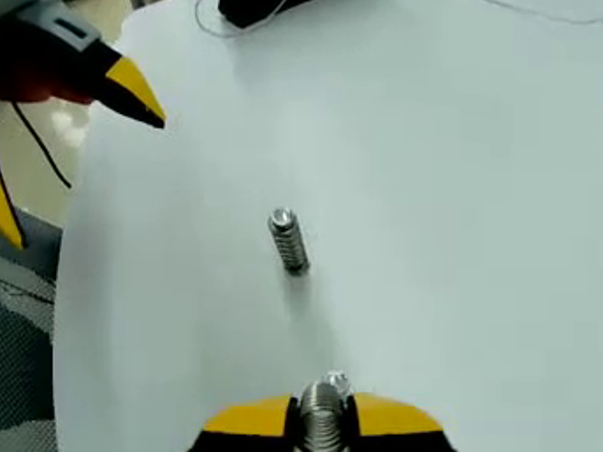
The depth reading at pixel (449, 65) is 33.4 cm.
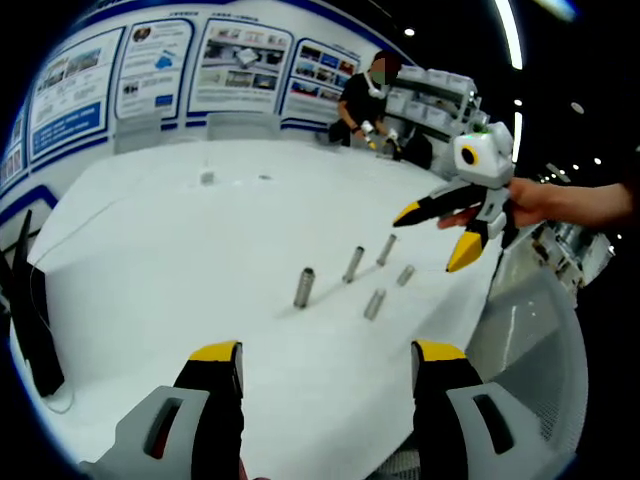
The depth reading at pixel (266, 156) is 74.7 cm.
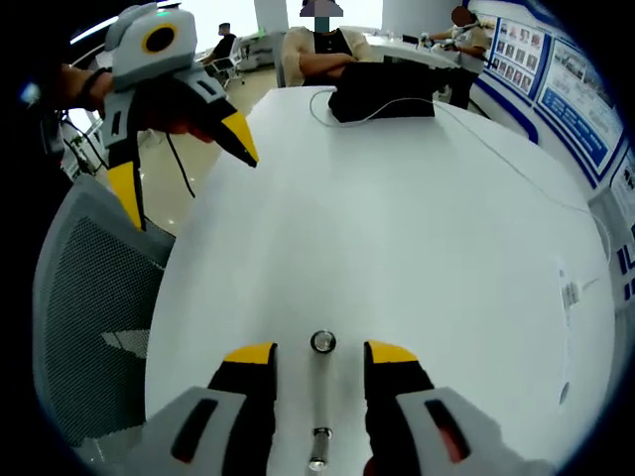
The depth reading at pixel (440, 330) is 16.1 cm.
